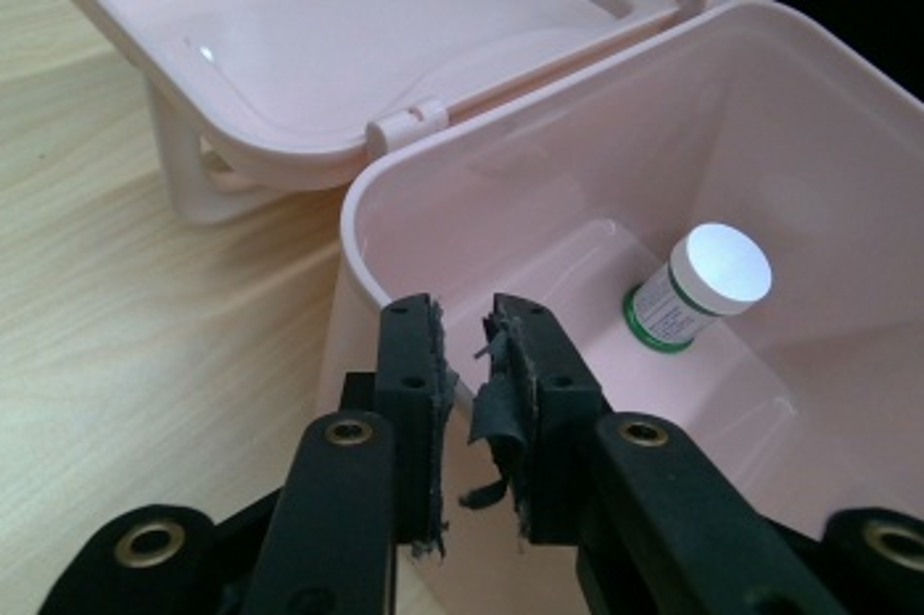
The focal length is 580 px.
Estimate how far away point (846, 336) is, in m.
0.250
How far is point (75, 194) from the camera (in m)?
0.252
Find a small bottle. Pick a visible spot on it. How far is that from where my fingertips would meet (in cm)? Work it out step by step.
Where the fingertips would meet: at (463, 354), depth ≈ 11.4 cm
Small bottle: at (711, 281), depth ≈ 23.2 cm
Forward = object depth - fingertip depth = 23.2 - 11.4 = 11.8 cm
Right of the fingertips ≈ 11.1 cm
Down from the fingertips ≈ -2.2 cm
Total distance = √(forward² + right² + down²) = √(11.8² + 11.1² + (-2.2)²) = 16.3 cm
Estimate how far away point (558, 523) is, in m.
0.082
